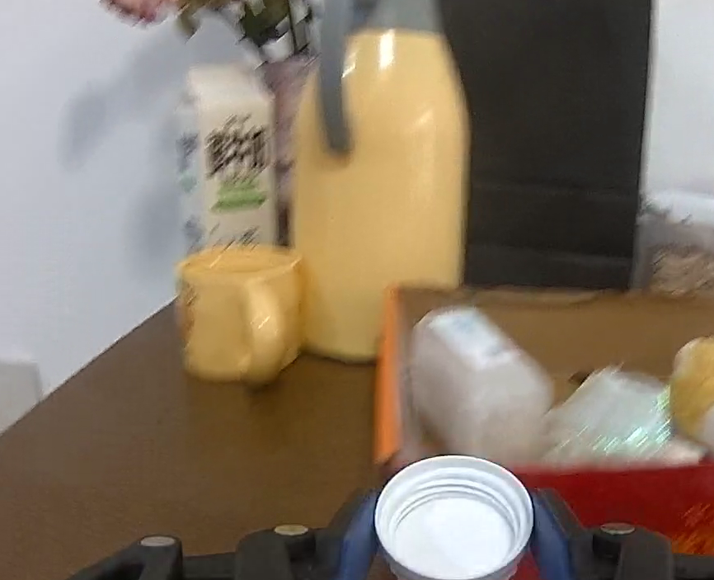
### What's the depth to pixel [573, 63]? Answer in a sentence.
I'd estimate 52.0 cm.

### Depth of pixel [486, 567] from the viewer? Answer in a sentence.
Pixel [486, 567] sits about 12.0 cm away.

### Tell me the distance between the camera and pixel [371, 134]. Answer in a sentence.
It's 42.9 cm away.

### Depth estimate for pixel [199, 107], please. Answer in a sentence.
It's about 51.6 cm away.

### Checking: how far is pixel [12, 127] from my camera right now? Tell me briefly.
Looks like 77.7 cm.

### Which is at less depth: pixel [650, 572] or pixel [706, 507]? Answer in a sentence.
Pixel [650, 572] is nearer.

